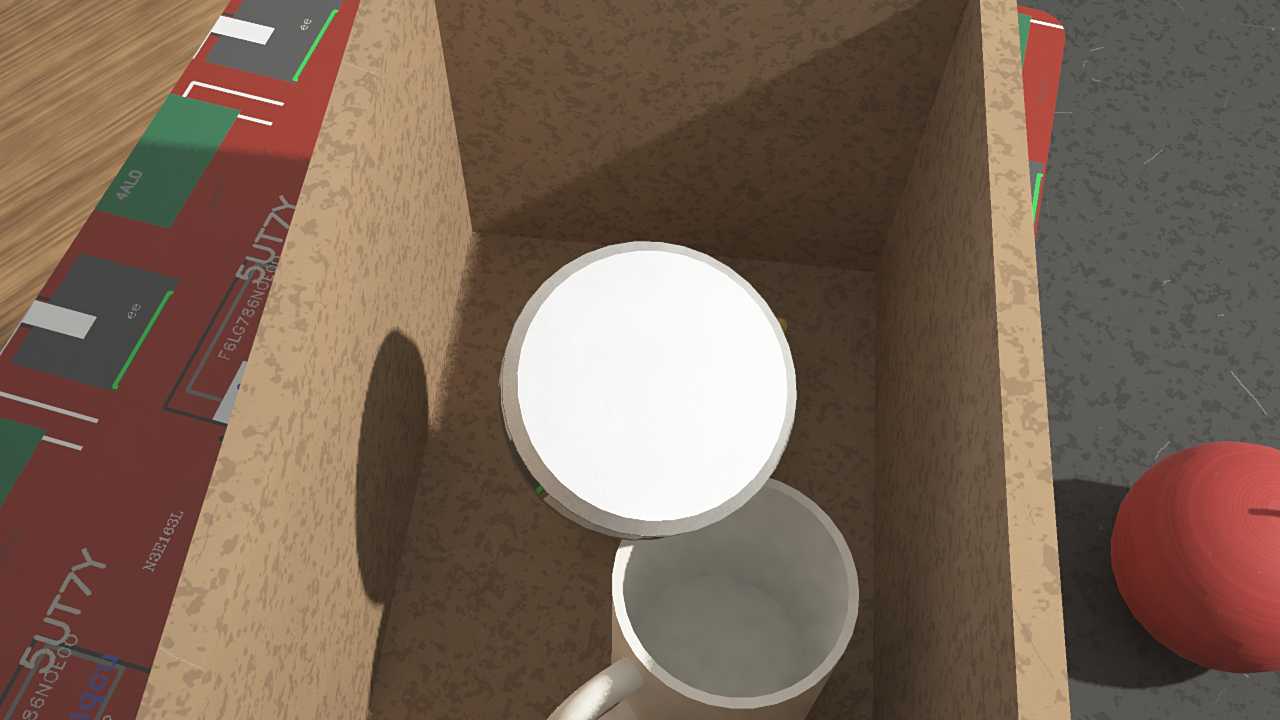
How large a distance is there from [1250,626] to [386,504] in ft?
0.952

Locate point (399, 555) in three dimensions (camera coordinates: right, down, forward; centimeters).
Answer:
(-9.0, 7.3, 44.6)

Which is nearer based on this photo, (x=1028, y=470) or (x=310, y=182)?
(x=1028, y=470)

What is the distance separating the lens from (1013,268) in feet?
1.048

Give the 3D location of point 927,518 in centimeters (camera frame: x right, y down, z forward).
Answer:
(8.9, 4.9, 36.9)

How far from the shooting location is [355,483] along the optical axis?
1.221ft

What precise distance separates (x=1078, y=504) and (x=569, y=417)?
0.242 m

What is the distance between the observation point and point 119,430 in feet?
1.566

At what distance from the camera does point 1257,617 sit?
386 millimetres

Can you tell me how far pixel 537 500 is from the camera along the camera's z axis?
463mm

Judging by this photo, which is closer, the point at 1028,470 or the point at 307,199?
the point at 1028,470

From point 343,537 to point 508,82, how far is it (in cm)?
18.0

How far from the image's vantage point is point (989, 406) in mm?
310

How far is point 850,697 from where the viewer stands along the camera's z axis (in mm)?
428

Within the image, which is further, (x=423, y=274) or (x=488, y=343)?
(x=488, y=343)

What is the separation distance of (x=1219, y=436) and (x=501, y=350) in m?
0.296

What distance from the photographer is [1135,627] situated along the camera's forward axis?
44.7cm
